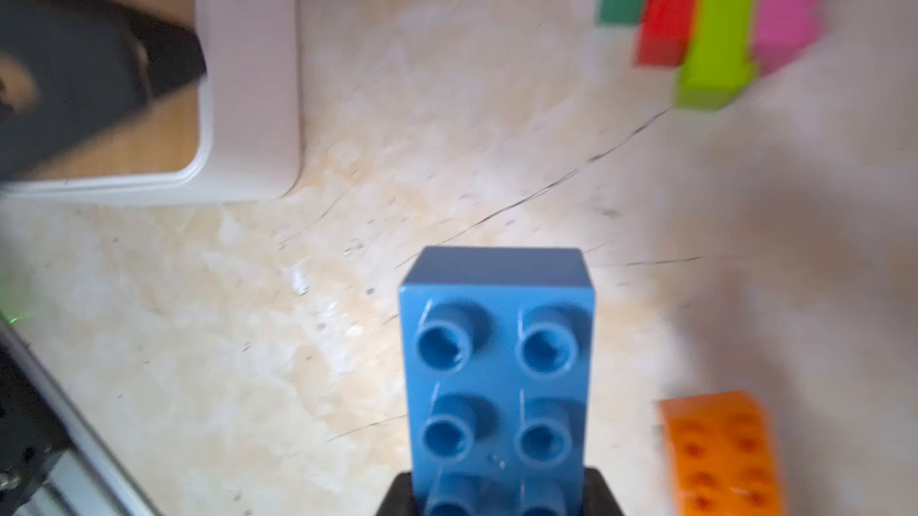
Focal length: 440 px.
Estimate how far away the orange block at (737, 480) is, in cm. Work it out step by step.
Physical span ~ 3.2 cm
Edge pixels: (674, 491), (775, 474)
Apparent span = sqrt((775 - 674)**2 + (491 - 474)**2) = 102 px
Depth = focal length * physical span / apparent span = 440 * 3.2 / 102 = 13.8 cm
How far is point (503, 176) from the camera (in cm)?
21.3
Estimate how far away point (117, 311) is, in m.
0.260
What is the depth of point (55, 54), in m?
0.075
